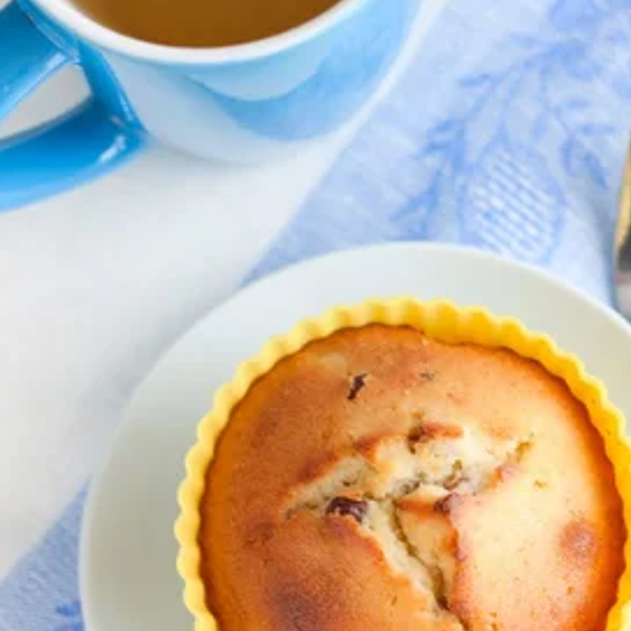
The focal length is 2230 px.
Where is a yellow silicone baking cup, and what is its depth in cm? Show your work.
Position in the image: (441, 330)
Edges: (186, 604), (608, 400)
Size in the image = √((608 − 186)² + (604 − 400)²) = 469 px
Physical size ≈ 8.5 cm
Depth = focal length × physical size / size in the image = 2230 × 8.5 / 469 = 40.4 cm
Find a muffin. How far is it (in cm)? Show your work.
Position in the image: (411, 532)
Edges: (202, 625), (625, 439)
Size in the image = √((625 − 202)² + (625 − 439)²) = 462 px
Physical size ≈ 8.0 cm
Depth = focal length × physical size / size in the image = 2230 × 8.0 / 462 = 38.6 cm
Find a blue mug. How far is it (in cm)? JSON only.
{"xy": [142, 70], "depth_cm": 37.6}
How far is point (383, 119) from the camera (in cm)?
45.2
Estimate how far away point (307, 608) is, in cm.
38.2
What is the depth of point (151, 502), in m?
0.422
